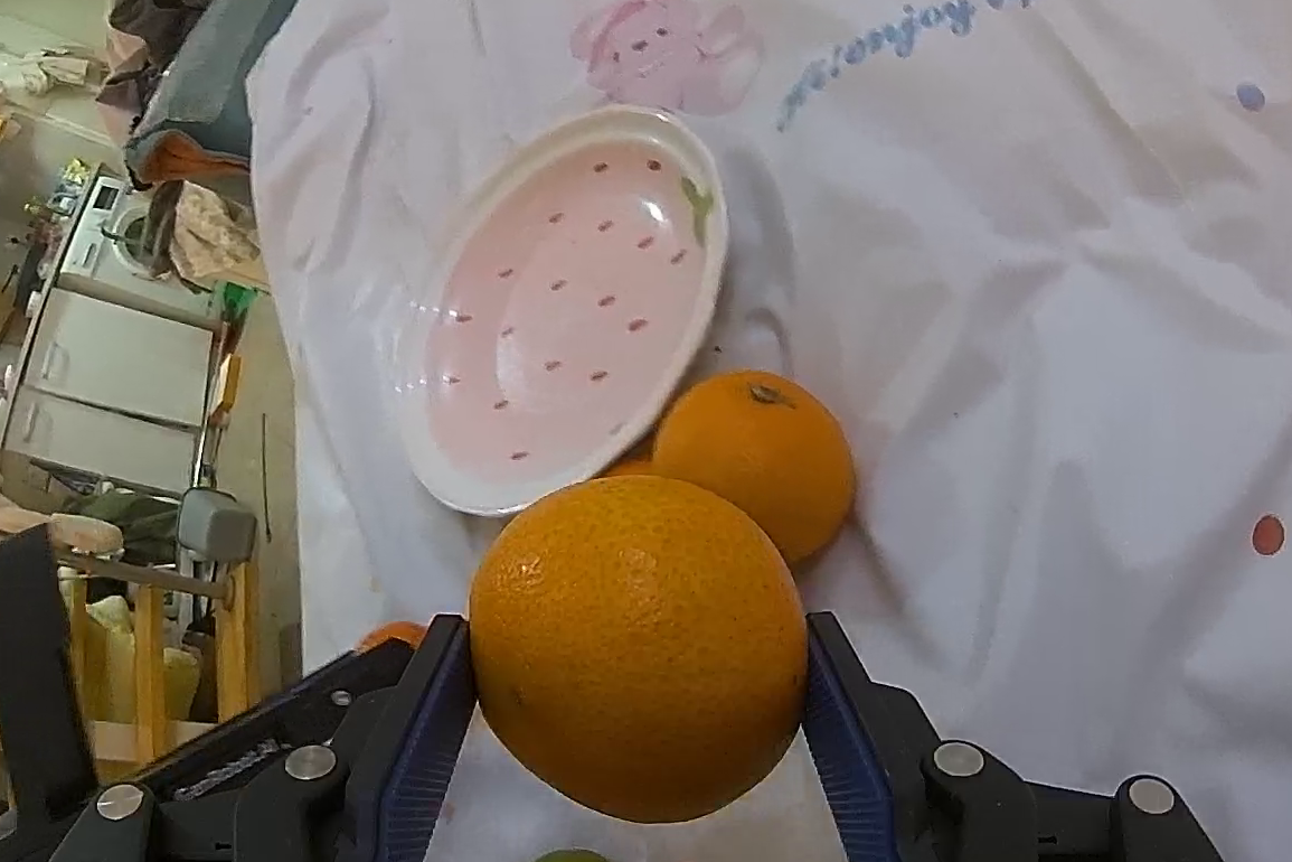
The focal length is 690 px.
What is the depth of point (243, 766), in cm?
13.9
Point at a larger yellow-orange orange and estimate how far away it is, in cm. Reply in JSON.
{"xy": [633, 615], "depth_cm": 9.5}
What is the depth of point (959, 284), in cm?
19.0
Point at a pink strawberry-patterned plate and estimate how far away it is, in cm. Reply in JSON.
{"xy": [552, 336], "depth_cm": 32.1}
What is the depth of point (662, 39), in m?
0.31
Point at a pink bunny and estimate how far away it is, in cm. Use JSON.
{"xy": [651, 48], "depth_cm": 31.7}
